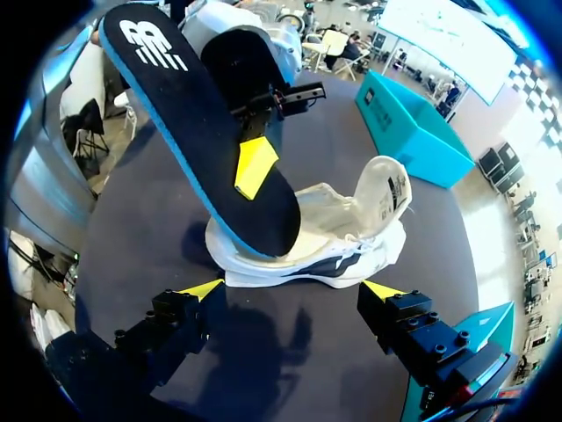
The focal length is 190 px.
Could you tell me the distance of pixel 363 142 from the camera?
0.435 m

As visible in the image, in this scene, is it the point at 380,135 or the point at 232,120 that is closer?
the point at 232,120

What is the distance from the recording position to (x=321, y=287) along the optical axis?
9.86 inches

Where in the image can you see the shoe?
(339, 241)

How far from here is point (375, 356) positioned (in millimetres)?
209

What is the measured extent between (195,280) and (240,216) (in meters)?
0.172

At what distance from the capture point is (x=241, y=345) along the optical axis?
0.631 feet

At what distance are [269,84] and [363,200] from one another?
150 mm

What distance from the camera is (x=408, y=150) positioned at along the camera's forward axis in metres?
0.345

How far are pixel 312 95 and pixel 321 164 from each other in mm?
224

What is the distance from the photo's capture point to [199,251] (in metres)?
0.239

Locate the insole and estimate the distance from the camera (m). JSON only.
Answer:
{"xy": [198, 132], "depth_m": 0.082}

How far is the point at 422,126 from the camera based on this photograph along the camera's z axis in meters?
0.550

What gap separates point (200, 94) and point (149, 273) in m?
0.254

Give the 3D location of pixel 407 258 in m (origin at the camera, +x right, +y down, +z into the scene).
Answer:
(0.221, 0.081, 0.301)

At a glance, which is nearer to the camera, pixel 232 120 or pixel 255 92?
pixel 232 120

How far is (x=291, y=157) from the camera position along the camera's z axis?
35.3 centimetres

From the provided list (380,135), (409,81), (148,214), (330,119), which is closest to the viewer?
(148,214)

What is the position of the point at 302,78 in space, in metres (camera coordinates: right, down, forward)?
(0.036, -0.542, 0.583)
